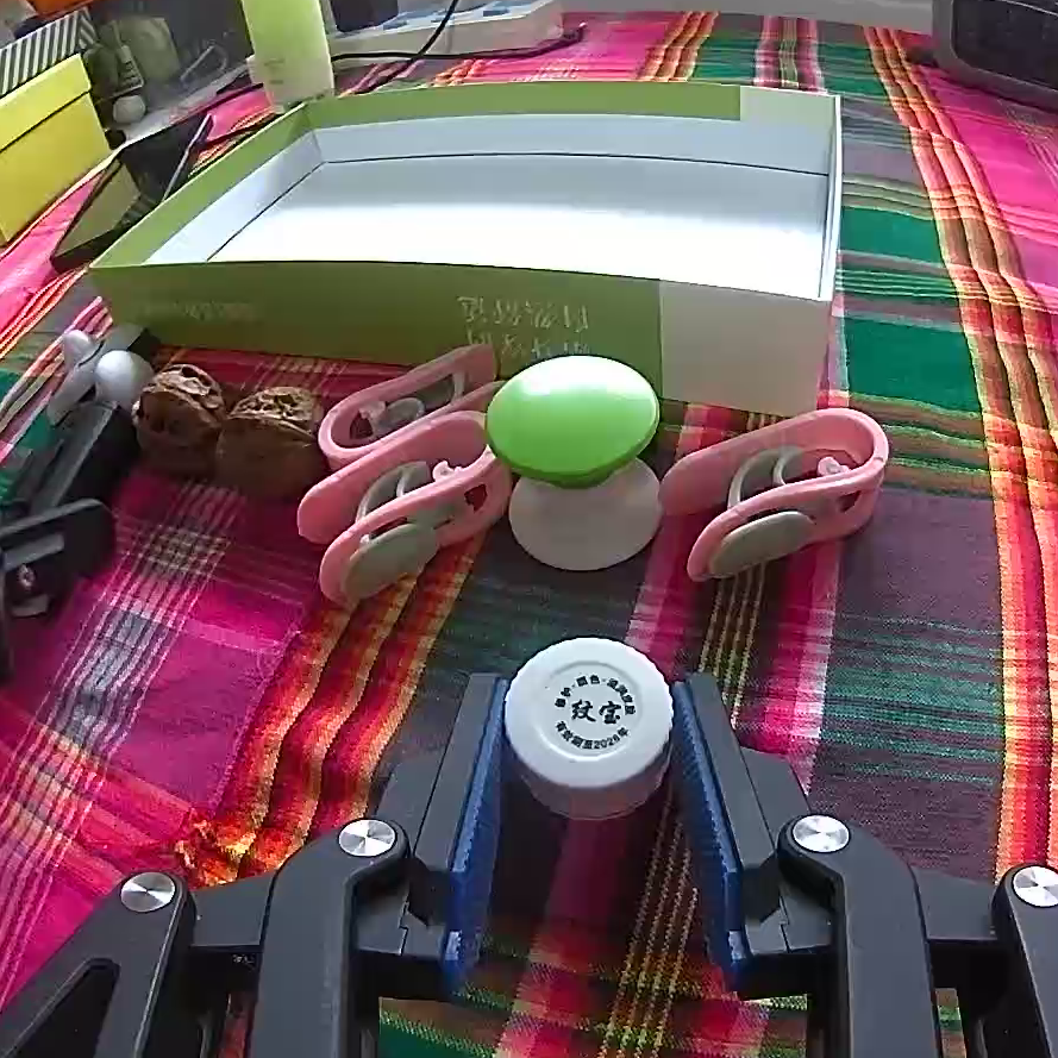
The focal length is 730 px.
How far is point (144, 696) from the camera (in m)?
0.139
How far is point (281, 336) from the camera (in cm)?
20.3
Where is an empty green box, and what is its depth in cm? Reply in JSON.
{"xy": [743, 329], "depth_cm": 15.6}
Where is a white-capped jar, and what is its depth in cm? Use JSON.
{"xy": [587, 742], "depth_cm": 11.0}
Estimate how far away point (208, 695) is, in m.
0.139
